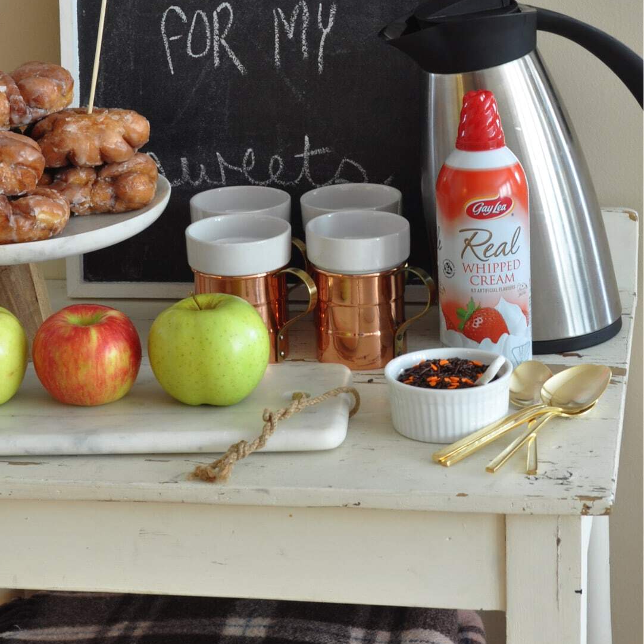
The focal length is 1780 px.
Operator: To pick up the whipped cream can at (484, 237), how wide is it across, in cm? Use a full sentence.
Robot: Edge to edge, the whipped cream can at (484, 237) spans 6 cm.
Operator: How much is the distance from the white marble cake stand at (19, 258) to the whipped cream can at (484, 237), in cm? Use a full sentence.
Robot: The direct distance between the white marble cake stand at (19, 258) and the whipped cream can at (484, 237) works out to 33 cm.
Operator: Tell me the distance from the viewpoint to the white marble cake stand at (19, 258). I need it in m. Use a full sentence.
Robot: The depth of the white marble cake stand at (19, 258) is 1.28 m.
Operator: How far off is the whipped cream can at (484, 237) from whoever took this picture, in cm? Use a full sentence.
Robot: In camera coordinates, the whipped cream can at (484, 237) has a depth of 126 cm.
